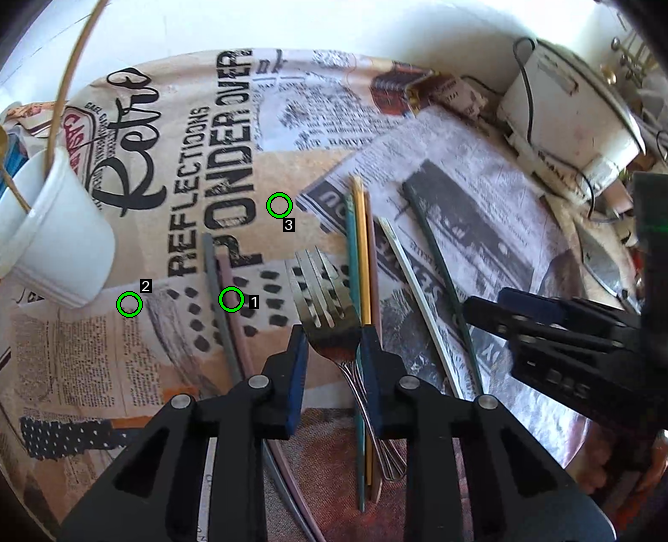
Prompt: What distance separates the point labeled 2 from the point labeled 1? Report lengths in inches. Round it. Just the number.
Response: 3

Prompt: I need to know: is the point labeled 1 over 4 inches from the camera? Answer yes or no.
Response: Yes

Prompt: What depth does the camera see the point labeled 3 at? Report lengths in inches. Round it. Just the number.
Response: 8

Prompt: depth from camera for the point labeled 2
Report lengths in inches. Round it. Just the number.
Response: 5

